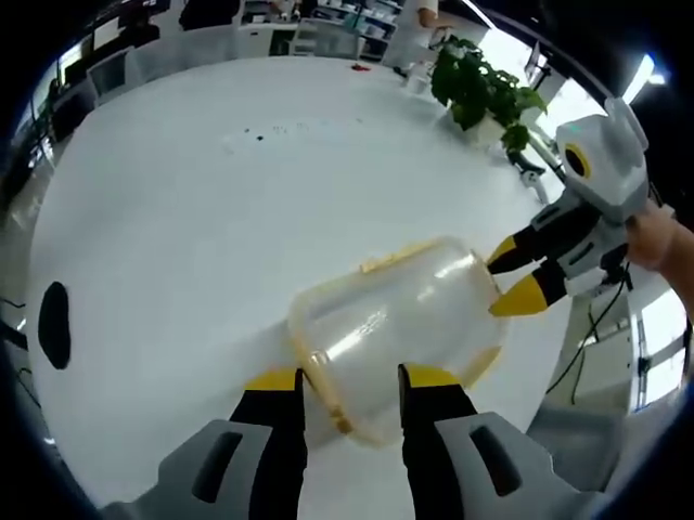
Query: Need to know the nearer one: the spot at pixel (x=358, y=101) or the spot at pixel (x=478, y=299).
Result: The spot at pixel (x=478, y=299).
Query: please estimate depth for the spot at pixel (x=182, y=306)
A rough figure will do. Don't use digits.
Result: Sixteen centimetres.
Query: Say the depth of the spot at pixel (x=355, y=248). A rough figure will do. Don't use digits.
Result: Twenty-four centimetres.
